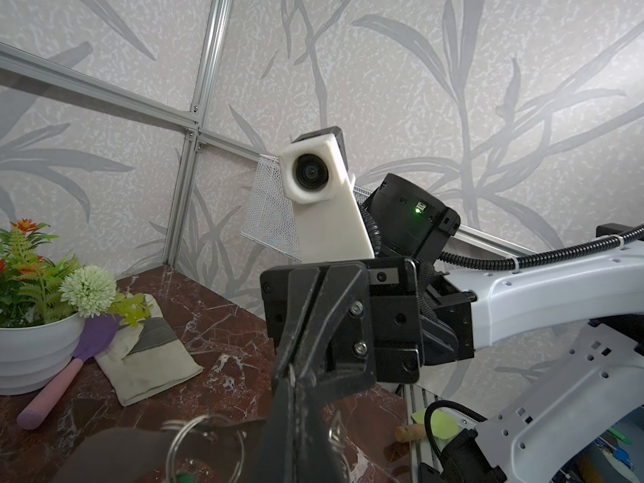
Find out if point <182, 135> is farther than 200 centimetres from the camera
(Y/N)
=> N.
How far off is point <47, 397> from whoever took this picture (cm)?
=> About 31.8 centimetres.
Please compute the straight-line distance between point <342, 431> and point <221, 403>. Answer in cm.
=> About 21.6 centimetres.
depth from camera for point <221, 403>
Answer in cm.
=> About 43.9 centimetres.
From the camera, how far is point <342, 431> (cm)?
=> About 48.5 centimetres.
